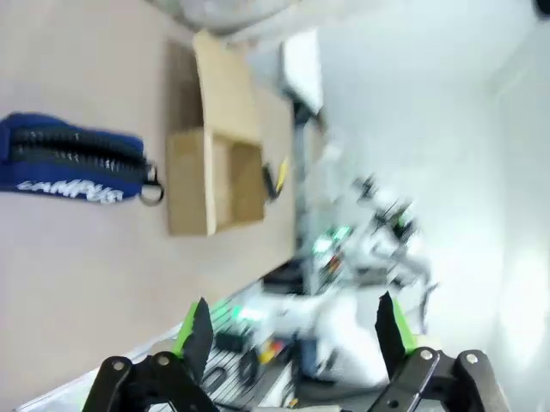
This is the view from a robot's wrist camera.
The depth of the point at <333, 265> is 2337 millimeters.
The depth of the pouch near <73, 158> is 267 millimeters.
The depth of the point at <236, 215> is 772 millimeters.
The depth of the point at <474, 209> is 2979 millimeters.
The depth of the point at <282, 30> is 664 millimeters.
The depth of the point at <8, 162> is 212 millimeters.
